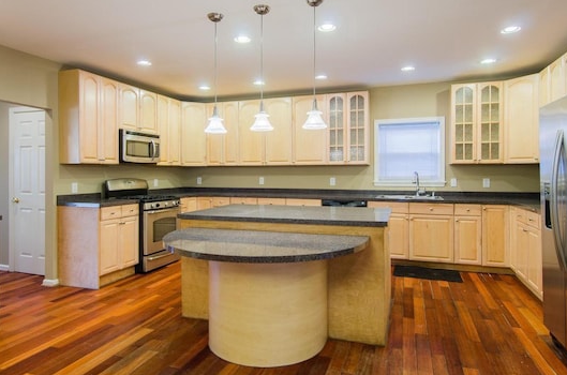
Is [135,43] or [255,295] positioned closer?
[255,295]

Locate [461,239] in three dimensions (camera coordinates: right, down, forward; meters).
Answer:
(2.19, 0.64, 4.86)

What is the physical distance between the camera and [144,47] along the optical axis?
12.5 ft

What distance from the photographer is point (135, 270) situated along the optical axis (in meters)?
4.79

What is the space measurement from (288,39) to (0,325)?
3.50 meters

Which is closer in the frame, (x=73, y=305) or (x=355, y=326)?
(x=355, y=326)

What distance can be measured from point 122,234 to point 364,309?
296 centimetres

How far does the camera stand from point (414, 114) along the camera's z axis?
5486 mm

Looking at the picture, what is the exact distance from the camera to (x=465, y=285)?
4389 millimetres

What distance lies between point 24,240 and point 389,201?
459 centimetres

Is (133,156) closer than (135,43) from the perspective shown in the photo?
No

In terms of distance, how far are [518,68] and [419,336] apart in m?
3.53

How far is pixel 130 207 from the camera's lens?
4595 mm

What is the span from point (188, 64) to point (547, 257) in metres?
3.90

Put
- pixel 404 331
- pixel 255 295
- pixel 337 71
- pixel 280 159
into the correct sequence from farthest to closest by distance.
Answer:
1. pixel 280 159
2. pixel 337 71
3. pixel 404 331
4. pixel 255 295

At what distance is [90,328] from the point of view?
3.11 m

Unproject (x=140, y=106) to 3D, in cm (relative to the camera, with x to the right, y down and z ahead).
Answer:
(-190, -108, 508)

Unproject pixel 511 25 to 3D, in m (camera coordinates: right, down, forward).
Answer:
(1.94, -1.38, 3.30)

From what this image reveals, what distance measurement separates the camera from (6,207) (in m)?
4.74

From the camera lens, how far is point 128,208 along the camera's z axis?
15.0 feet

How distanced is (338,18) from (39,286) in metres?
4.13

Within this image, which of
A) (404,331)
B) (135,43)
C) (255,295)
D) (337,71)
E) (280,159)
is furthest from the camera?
(280,159)

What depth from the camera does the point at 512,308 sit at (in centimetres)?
365
